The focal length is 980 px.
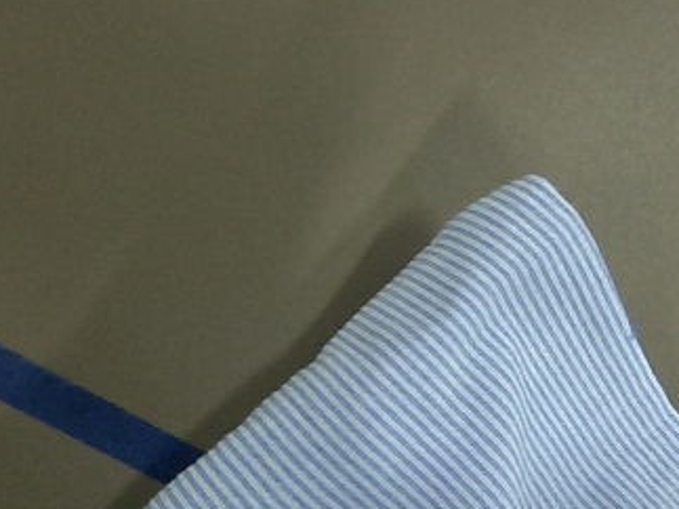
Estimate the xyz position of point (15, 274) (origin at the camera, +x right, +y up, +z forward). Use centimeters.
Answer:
(-7.0, -0.4, 21.6)

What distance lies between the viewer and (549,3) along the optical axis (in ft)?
0.83

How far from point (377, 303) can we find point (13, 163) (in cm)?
8.6

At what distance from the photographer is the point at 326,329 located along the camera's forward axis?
234 millimetres

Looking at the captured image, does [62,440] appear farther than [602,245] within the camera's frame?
No

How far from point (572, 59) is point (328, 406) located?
0.11 metres

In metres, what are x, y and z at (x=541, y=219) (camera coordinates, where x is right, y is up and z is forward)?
(0.047, 0.008, 0.223)

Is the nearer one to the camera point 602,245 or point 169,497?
point 169,497

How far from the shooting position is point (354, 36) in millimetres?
238

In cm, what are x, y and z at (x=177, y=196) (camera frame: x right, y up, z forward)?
(-3.7, 1.3, 22.6)

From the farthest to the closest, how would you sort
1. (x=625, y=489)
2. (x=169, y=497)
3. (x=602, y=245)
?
1. (x=602, y=245)
2. (x=625, y=489)
3. (x=169, y=497)

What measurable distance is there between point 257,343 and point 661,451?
100 mm

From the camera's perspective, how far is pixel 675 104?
0.26m

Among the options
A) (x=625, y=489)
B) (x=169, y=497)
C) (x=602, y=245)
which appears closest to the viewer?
(x=169, y=497)

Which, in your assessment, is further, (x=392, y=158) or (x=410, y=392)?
(x=392, y=158)

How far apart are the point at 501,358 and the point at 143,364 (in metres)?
0.08

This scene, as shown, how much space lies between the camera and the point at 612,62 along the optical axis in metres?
0.26

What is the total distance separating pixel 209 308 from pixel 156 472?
0.04 metres

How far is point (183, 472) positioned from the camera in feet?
0.73

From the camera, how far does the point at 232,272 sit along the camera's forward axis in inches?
8.99

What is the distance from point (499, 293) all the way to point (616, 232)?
5.2cm

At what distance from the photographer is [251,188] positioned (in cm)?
23.0

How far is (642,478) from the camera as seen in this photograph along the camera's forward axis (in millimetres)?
233
